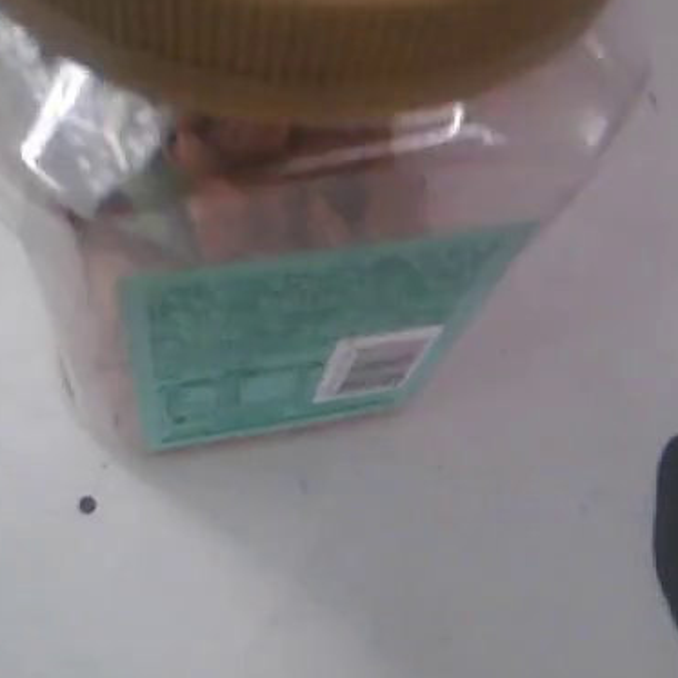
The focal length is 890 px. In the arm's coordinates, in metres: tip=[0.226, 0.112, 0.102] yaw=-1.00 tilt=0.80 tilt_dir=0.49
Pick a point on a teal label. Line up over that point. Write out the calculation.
Teal label: pixel (300, 339)
Spot straight below the gripper: (237, 607)
Offset right in the image ≈ 0.003 m
Offset up in the image ≈ 0.035 m
Image right, in the arm's axes = (cos(yaw), sin(yaw)) = (cos(-1.00), sin(-1.00)) = (0.540, -0.841)
Image up, in the arm's axes = (-sin(yaw), cos(yaw)) = (0.841, 0.540)
Move = offset right * image right + offset up * image up = 0.003 * (0.540, -0.841) + 0.035 * (0.841, 0.540) = (0.031, 0.016) m
New position = tip + move = (0.226, 0.112) + (0.031, 0.016) = (0.257, 0.128) m
Distance to move = sqrt(0.031^2 + 0.016^2) = 0.035 m
Lined up to begin with (within 0.02 m)? 0.035 >= 0.02, so no
